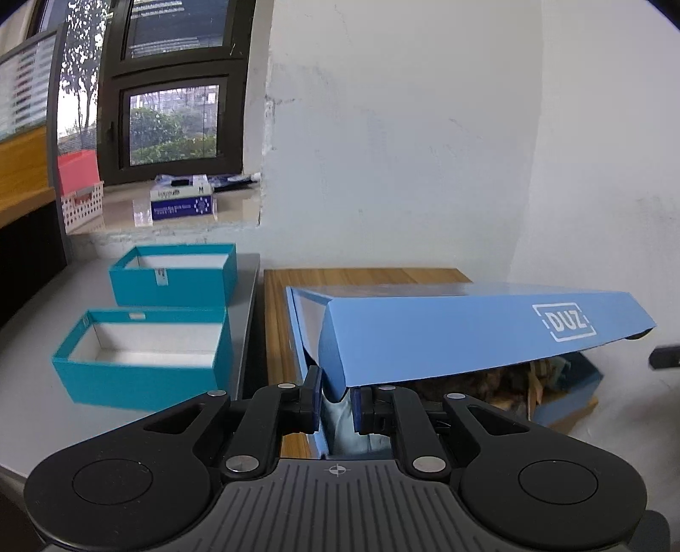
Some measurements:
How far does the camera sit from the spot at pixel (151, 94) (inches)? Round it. About 42 inches
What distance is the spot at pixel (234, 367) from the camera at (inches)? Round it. About 11 inches
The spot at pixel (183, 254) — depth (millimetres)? About 426 millimetres
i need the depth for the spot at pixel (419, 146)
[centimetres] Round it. About 54 centimetres
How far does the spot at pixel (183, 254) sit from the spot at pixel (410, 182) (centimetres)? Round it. About 43 centimetres
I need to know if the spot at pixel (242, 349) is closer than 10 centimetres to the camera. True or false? False
